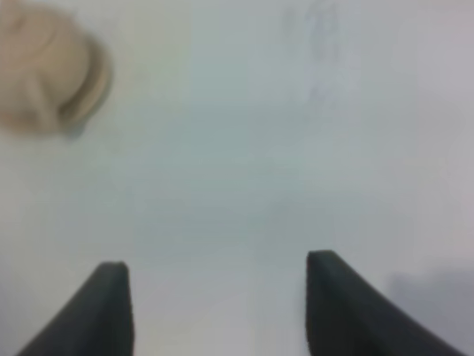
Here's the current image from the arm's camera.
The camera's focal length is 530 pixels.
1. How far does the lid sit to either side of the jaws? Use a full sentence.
The lateral move that lines the hand up with the lid is 0.126 m to the left.
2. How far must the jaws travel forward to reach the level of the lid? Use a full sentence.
Counting only the direction the gripper points, the lid is ahead of the jaw tips by 0.302 m.
